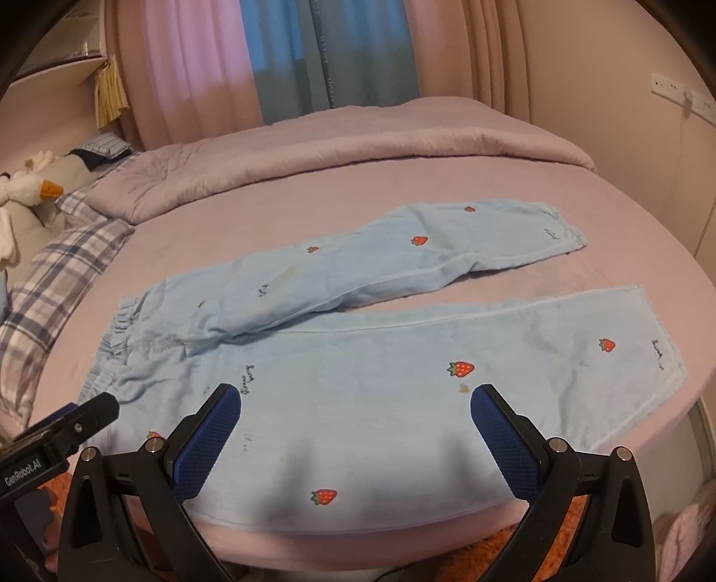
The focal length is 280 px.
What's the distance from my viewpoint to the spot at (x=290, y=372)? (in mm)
230 mm
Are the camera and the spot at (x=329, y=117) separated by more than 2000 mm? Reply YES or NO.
NO
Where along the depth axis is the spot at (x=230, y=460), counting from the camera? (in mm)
177 mm
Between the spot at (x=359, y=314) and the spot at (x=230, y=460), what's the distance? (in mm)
175 mm
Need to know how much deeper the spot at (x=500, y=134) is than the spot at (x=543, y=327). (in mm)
332 mm
